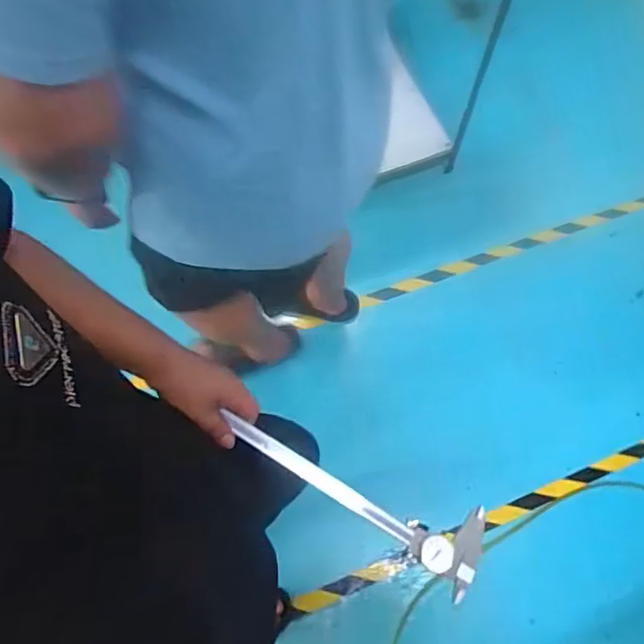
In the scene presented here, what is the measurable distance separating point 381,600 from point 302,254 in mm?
918

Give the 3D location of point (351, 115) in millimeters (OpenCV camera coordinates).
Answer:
(28, -199, 480)

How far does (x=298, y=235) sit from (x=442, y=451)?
0.87 metres

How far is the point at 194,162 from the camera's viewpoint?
516 mm

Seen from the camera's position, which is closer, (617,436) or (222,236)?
(222,236)

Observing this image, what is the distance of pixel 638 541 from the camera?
122.9 centimetres

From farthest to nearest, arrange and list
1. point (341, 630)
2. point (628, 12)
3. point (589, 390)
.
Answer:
point (628, 12) > point (589, 390) > point (341, 630)

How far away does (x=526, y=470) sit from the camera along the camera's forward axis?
129.8cm

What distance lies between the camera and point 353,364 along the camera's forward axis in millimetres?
1441

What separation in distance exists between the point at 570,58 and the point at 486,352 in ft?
3.45

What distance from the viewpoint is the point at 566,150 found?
5.779 feet

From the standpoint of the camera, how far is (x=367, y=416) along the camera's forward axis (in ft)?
4.53

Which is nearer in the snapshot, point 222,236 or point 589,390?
point 222,236

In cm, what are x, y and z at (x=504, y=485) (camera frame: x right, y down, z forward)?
(45.5, 40.2, 129.1)

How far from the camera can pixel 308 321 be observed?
4.753ft

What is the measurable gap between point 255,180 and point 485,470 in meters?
1.03

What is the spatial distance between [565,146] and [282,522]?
1.54m

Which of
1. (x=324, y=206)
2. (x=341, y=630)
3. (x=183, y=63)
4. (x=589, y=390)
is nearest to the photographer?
(x=183, y=63)

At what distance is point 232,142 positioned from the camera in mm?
496

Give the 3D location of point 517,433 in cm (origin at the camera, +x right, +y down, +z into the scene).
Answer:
(50.5, 28.4, 132.6)

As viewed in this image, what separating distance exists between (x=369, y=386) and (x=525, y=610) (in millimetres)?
628

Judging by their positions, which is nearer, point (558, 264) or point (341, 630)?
point (341, 630)

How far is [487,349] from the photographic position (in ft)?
4.61
